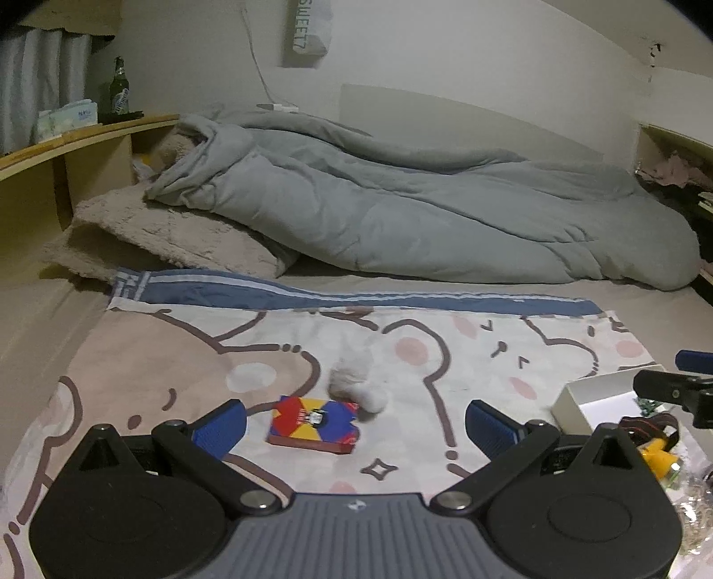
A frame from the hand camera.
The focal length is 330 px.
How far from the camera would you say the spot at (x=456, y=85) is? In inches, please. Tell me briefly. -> Somewhere near 35.8 in.
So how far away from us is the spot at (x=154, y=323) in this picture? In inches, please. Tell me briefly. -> 16.8 in or so.
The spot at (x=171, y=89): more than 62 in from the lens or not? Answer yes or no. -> No.
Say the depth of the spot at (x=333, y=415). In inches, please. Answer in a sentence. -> It's 14.0 in away.
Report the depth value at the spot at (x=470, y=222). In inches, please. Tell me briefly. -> 27.0 in, roughly.
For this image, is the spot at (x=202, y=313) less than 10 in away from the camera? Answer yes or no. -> No.
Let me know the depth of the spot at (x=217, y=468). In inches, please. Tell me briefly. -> Approximately 2.8 in.
